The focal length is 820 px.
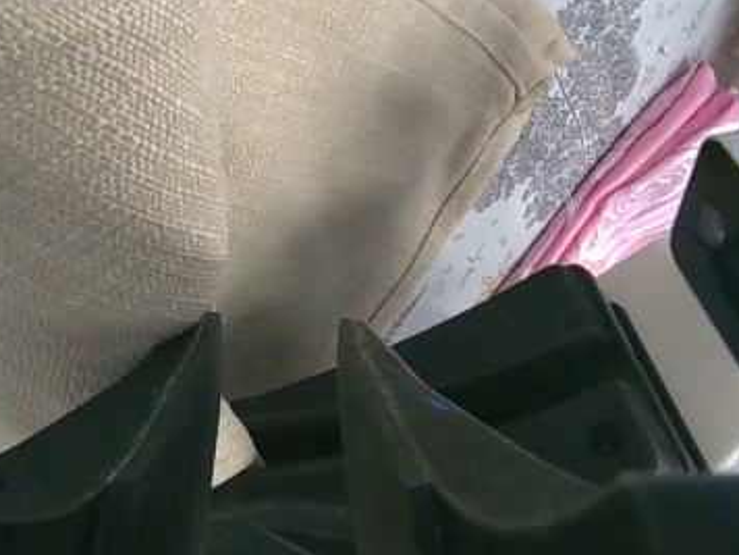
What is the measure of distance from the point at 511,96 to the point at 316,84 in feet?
0.274

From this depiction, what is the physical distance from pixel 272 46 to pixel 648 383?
0.110 metres

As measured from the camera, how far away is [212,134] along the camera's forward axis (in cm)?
11.6

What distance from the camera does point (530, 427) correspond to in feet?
0.597

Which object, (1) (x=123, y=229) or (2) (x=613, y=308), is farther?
(2) (x=613, y=308)

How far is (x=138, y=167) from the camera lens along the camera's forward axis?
10.4 centimetres

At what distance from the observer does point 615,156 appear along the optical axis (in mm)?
335

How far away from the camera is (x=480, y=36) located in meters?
0.208

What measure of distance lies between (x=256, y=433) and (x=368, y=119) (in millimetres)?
79

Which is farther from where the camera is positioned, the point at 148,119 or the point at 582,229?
the point at 582,229

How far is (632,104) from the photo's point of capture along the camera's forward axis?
0.325 meters

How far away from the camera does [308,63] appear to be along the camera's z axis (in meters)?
0.168

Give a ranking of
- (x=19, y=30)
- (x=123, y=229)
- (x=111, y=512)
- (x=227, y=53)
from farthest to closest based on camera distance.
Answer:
(x=227, y=53) → (x=123, y=229) → (x=19, y=30) → (x=111, y=512)

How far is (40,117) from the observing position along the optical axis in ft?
0.300

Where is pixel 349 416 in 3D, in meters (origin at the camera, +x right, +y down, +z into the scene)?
(-0.003, 0.020, 0.117)

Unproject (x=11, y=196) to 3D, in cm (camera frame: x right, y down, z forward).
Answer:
(-4.5, -1.0, 9.8)

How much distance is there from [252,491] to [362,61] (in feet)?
0.318

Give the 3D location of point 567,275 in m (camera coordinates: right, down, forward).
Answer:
(0.046, -0.001, 0.199)

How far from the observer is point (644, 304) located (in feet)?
0.676

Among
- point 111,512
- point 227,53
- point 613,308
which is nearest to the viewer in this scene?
point 111,512

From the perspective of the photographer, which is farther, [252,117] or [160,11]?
[252,117]

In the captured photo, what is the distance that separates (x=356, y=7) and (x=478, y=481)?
0.118 m

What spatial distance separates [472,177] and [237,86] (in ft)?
0.370
